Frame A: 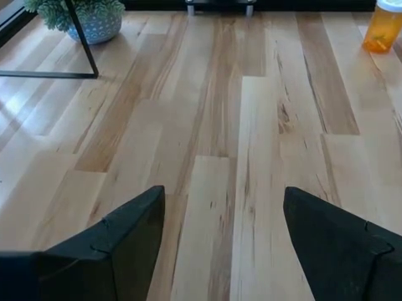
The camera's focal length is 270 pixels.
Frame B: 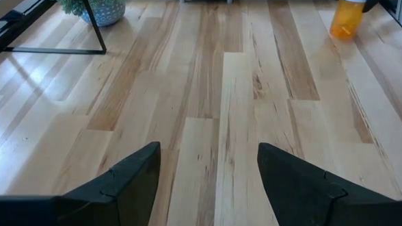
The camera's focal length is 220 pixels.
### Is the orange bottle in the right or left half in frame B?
Right

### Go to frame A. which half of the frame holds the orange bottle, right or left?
Right

